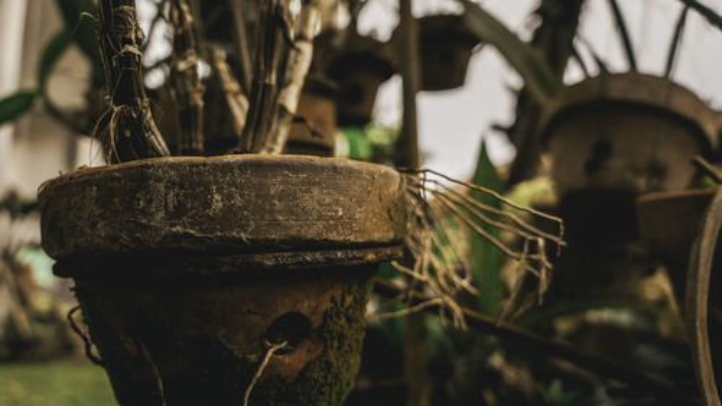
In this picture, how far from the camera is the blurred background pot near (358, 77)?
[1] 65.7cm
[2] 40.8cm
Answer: 1
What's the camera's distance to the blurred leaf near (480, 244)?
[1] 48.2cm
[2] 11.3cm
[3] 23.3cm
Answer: 1
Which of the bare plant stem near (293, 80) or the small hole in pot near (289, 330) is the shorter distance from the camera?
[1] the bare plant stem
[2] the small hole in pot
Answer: 2
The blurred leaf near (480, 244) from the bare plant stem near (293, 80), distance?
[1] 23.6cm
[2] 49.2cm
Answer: 1
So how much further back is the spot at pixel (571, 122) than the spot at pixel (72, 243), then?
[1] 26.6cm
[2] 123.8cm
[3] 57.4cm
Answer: 1
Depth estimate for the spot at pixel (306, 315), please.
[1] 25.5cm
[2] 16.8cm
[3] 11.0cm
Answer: 1
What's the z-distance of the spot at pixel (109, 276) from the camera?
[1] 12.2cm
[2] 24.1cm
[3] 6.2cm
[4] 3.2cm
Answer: 2
